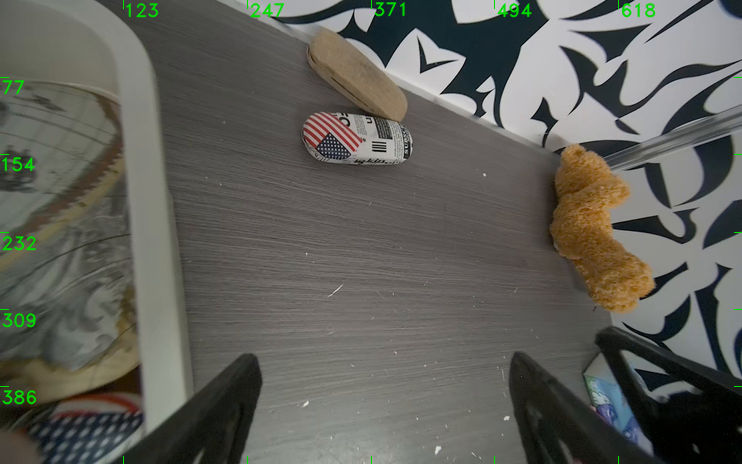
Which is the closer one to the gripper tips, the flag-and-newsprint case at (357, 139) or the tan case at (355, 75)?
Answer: the flag-and-newsprint case
